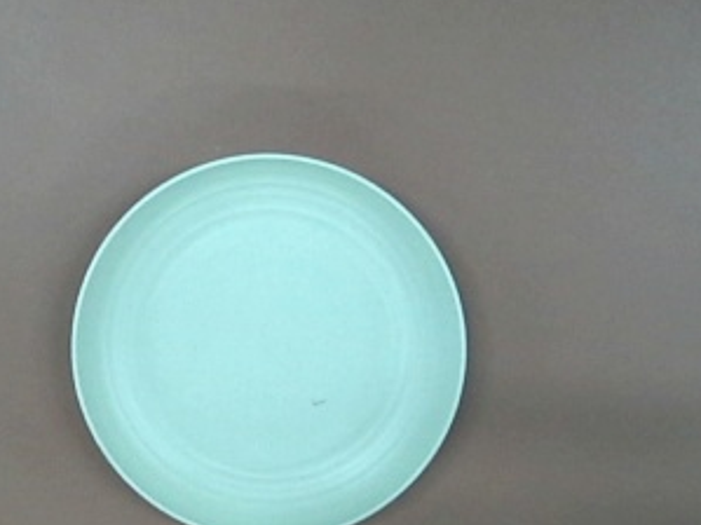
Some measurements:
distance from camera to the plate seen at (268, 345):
0.54 m.
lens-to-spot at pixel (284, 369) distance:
0.54 m.
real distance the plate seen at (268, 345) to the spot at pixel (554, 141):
0.20 m.
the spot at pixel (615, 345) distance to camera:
0.56 m.
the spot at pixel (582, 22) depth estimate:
0.54 m.
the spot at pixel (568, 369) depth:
0.56 m.
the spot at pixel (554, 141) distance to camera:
0.55 m.
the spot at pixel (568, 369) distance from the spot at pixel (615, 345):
0.03 m.
